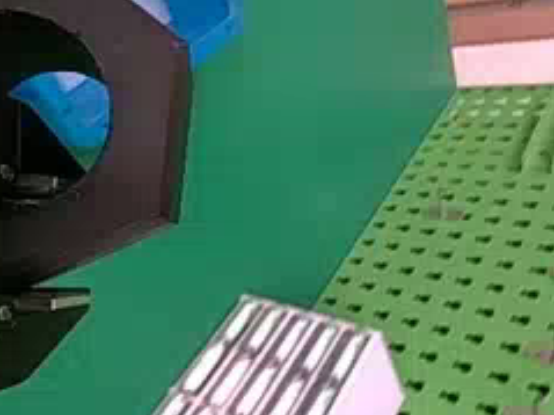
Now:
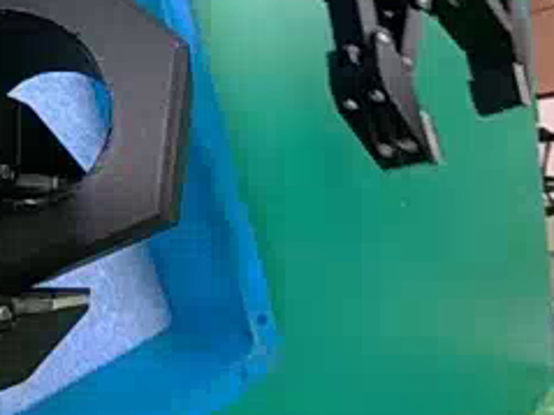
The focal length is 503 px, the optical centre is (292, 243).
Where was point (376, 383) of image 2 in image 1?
[312, 80]
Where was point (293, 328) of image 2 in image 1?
[247, 32]
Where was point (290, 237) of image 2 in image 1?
out of view
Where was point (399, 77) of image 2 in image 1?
out of view
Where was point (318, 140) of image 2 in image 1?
out of view
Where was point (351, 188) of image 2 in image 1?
out of view
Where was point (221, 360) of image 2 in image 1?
[213, 24]
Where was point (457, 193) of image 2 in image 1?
out of view
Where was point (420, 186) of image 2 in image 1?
out of view
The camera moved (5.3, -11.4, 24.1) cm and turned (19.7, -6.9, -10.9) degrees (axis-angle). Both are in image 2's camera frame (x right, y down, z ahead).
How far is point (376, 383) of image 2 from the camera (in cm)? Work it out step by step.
Match in image 1: (312, 80)
Lens distortion: small
Corrected for the turn = (312, 80) rotated by (-19.7, 6.9, 10.9) degrees = (385, 269)
Disparity in y = 269 - 383 = -114 px
Pixels from centre = 269 - 243 = 26 px
Depth = (focal length · move down - pixels from centre · move ahead) / disparity = (503 · (-11.4) - 26 · 24.1) / (-114) = (-5734.2 - 626.6) / (-114) = -6360.8 / (-114) = 55.8 cm
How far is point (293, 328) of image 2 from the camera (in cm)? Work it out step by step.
Match in image 1: (247, 32)
Lens distortion: small
Corrected for the turn = (247, 32) rotated by (-19.7, 6.9, 10.9) degrees = (331, 217)
Disparity in y = 217 - 328 = -111 px
Pixels from centre = 217 - 243 = -26 px
Depth = (focal length · move down - pixels from centre · move ahead) / disparity = (503 · (-11.4) - (-26) · 24.1) / (-111) = (-5734.2 - (-626.6)) / (-111) = -5107.6 / (-111) = 46.0 cm
